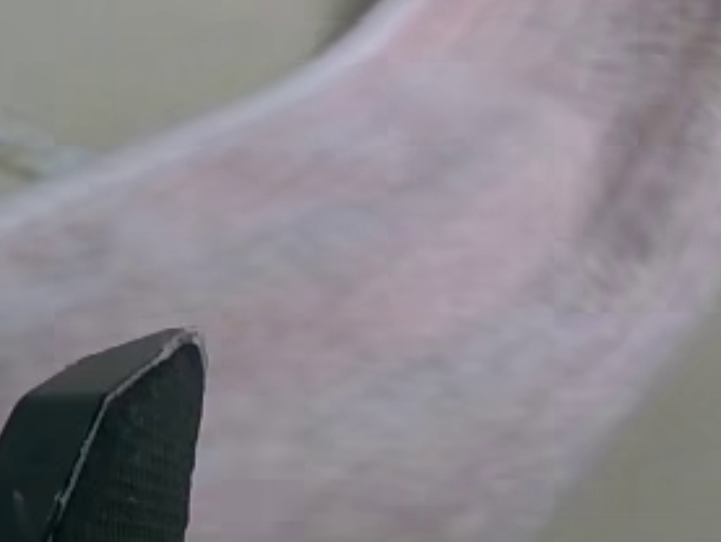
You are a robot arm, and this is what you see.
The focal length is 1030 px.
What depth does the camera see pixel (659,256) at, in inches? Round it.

9 in

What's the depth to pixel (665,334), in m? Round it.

0.21 m

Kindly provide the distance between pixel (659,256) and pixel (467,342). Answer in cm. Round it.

6 cm

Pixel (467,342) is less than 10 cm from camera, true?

no

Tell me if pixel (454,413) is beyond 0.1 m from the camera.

yes

